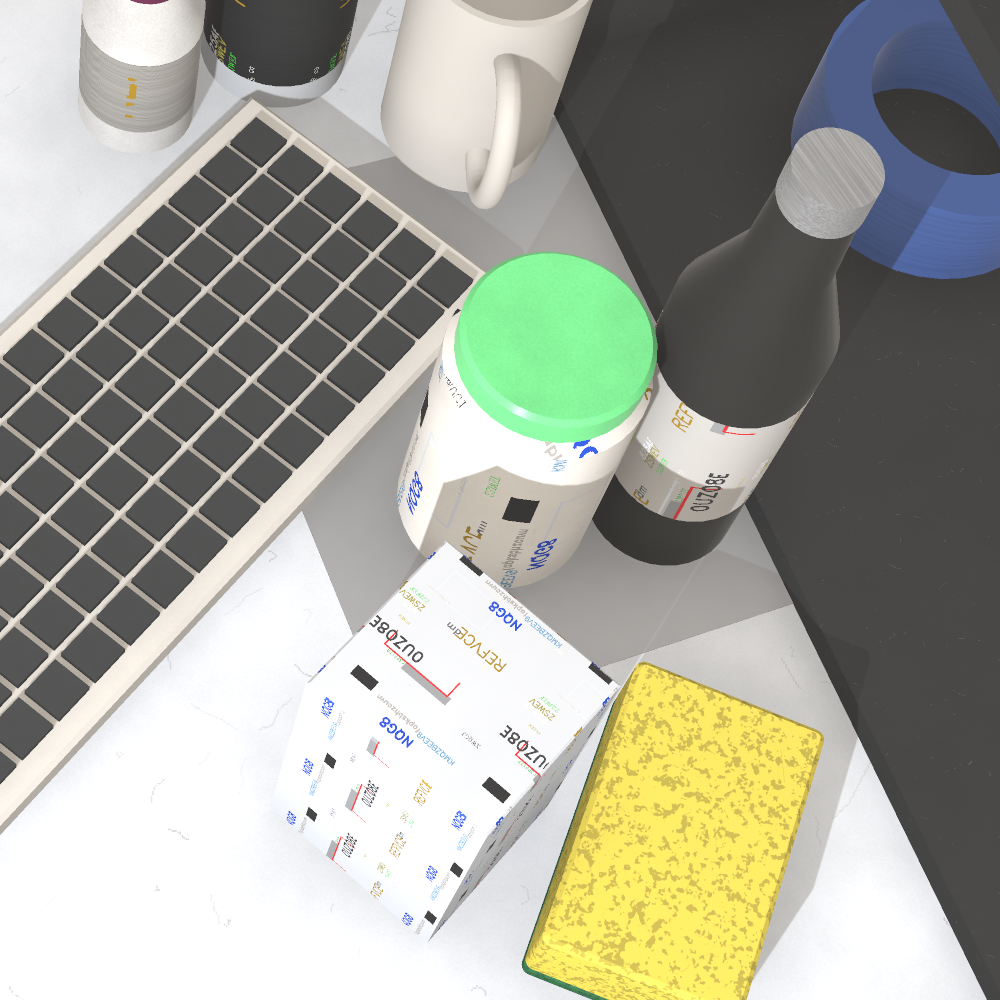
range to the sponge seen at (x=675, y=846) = 842 mm
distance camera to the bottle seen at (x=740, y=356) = 802 mm
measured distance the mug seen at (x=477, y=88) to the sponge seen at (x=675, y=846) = 301 mm
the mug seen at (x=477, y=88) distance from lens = 930 mm
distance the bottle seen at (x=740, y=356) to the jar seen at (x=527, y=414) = 73 mm
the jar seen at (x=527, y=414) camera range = 799 mm
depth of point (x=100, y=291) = 923 mm
